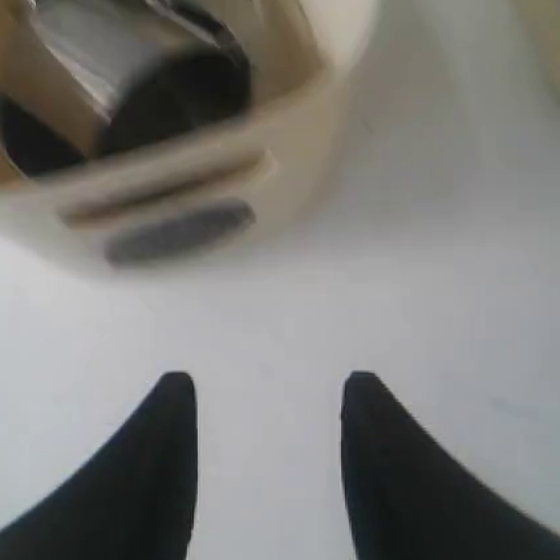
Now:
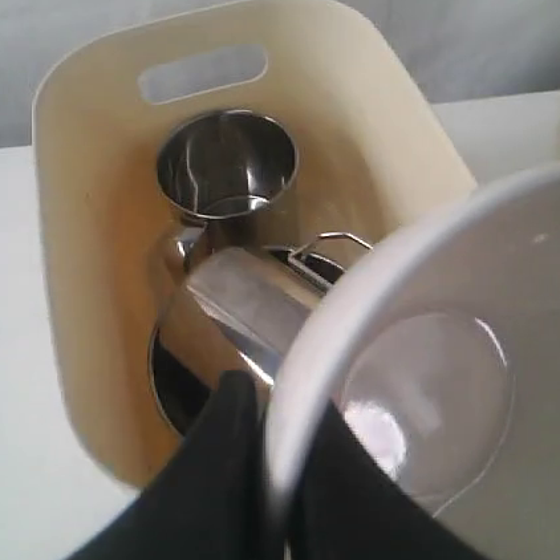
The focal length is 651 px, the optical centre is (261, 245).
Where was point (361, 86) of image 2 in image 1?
out of view
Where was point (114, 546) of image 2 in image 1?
on the gripper
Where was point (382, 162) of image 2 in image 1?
out of view
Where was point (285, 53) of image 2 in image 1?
out of view
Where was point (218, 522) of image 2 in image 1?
on the gripper
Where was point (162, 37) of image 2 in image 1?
out of view
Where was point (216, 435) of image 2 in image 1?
on the gripper
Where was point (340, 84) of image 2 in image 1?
out of view
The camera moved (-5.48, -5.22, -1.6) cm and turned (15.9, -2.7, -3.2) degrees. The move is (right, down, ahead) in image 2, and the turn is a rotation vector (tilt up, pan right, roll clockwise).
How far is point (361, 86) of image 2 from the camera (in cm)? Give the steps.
Match in image 1: out of view, so can't triangulate
Depth ≈ 35.4 cm
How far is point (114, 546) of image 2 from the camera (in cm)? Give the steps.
Match in image 1: it moves with the camera, so can't triangulate
Depth ≈ 6.7 cm
